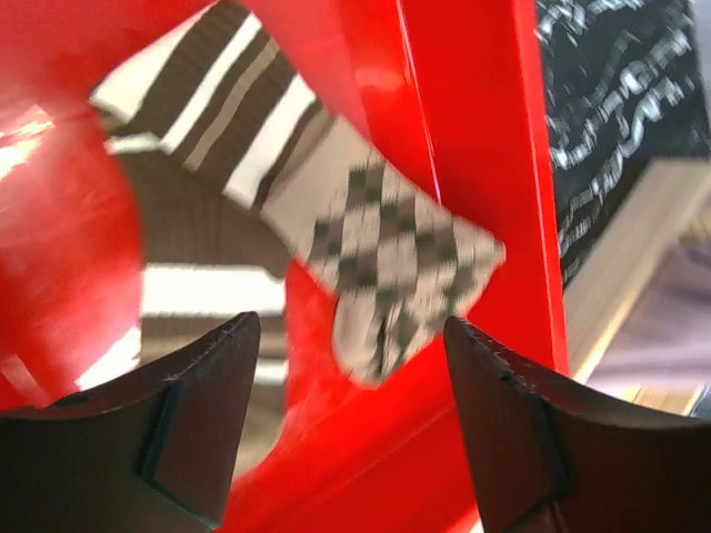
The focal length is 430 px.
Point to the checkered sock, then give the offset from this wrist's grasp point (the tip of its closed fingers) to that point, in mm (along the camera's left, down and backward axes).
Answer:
[389, 267], offset (-20, -21, -89)

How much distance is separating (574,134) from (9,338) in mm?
390

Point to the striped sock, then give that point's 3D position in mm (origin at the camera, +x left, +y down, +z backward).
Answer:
[217,100], at (63, -77, -195)

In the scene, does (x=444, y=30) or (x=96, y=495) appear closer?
(x=96, y=495)

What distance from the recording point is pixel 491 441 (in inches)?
3.87

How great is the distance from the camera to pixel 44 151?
7.03 inches

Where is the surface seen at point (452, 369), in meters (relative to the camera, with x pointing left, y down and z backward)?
(-0.030, 0.031, -0.136)

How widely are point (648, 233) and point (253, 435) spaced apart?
0.358 meters

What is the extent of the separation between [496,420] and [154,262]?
176 millimetres

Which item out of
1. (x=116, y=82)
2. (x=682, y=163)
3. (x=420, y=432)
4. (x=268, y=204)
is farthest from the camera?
(x=682, y=163)

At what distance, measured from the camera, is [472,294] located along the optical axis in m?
0.287

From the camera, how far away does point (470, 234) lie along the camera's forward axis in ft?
0.793

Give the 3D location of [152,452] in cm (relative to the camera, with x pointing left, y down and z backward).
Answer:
(3.3, 3.0, -7.0)

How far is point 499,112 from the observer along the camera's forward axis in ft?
0.738

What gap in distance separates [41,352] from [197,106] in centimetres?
13.2

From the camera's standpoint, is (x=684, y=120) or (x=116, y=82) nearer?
(x=116, y=82)

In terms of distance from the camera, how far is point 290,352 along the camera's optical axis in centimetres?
26.3

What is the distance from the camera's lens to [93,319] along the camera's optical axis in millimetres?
202

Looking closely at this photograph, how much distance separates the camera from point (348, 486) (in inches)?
12.13
